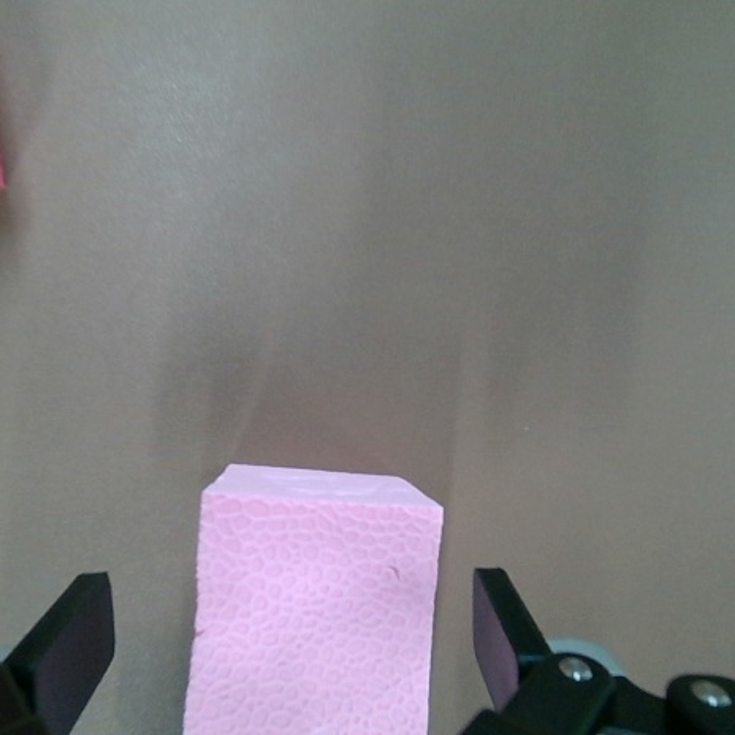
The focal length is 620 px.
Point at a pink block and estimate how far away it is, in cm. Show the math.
Position in the image: (317, 575)
Edges: (198, 598), (432, 615)
Size in the image = √((432 − 198)² + (615 − 598)²) = 235 px
True size ≈ 5.7 cm
Depth = focal length × true size ÷ size in the image = 620 × 5.7 ÷ 235 = 15.0 cm
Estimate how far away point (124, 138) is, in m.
0.212
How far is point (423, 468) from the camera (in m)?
0.215
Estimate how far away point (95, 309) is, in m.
0.209
